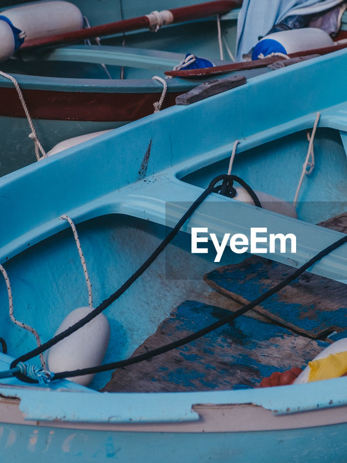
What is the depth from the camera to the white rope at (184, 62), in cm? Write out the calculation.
Edge pixels: (172, 70), (195, 55)
Actual span across the view: about 13.2 cm
Span in the image = sqrt((195 - 172)^2 + (70 - 55)^2) = 27 px
Focal length: about 740 px
Distance = focal length * actual span / span in the image = 740 * 13.2 / 27 = 361.8 cm
